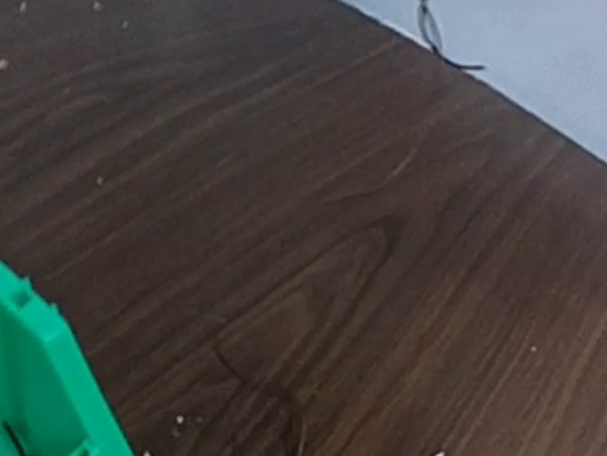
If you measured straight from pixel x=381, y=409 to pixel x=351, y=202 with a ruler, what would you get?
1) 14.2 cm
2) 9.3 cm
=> 1)
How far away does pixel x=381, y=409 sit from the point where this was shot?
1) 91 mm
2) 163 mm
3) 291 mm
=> 3)
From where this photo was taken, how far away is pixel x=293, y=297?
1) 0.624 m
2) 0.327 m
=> 2)
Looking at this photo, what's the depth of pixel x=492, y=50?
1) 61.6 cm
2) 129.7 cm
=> 1)
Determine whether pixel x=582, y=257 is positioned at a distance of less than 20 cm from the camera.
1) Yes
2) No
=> 2)
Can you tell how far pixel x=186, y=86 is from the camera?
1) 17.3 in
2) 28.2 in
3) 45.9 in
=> 1)
